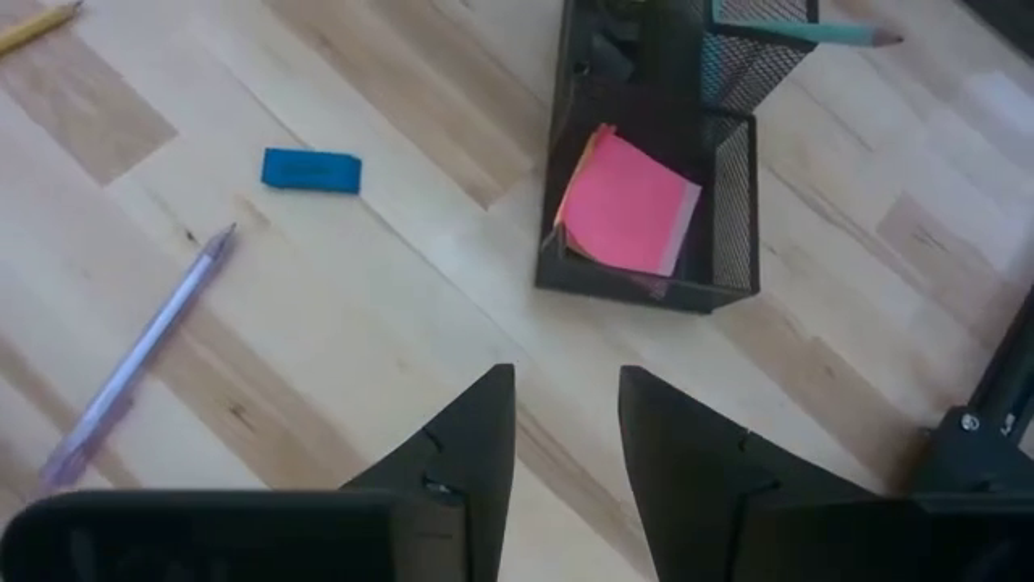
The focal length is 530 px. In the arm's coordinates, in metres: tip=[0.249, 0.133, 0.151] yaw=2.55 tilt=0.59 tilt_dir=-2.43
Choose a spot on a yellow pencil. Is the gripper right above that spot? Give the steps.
Yellow pencil: at (37, 29)
Going straight down, the gripper lands at: (482, 397)
Error right in the picture ≈ -0.243 m
Error up in the picture ≈ 0.193 m
Picture right, in the arm's axes = (cos(yaw), sin(yaw)) = (cos(2.55), sin(2.55)) = (-0.830, 0.558)
Picture up, in the arm's axes = (-sin(yaw), cos(yaw)) = (-0.558, -0.830)
Move = error right × picture right + error up × picture up = -0.243 × (-0.830, 0.558) + 0.193 × (-0.558, -0.830) = (0.094, -0.296) m
Goal = tip + move = (0.249, 0.133) + (0.094, -0.296) = (0.343, -0.163) m
Distance to move = √(0.094² + (-0.296)²) = 0.311 m
Lined up (within 0.02 m)? 0.311 ≥ 0.02, so no
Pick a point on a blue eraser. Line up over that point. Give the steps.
Blue eraser: at (296, 168)
Going straight down, the gripper lands at: (482, 397)
Error right in the picture ≈ -0.102 m
Error up in the picture ≈ 0.119 m
Picture right, in the arm's axes = (cos(yaw), sin(yaw)) = (cos(2.55), sin(2.55)) = (-0.830, 0.558)
Picture up, in the arm's axes = (-sin(yaw), cos(yaw)) = (-0.558, -0.830)
Move = error right × picture right + error up × picture up = -0.102 × (-0.830, 0.558) + 0.119 × (-0.558, -0.830) = (0.018, -0.156) m
Goal = tip + move = (0.249, 0.133) + (0.018, -0.156) = (0.267, -0.023) m
Distance to move = √(0.018² + (-0.156)²) = 0.157 m
Lined up to begin with (within 0.02 m)? 0.157 ≥ 0.02, so no
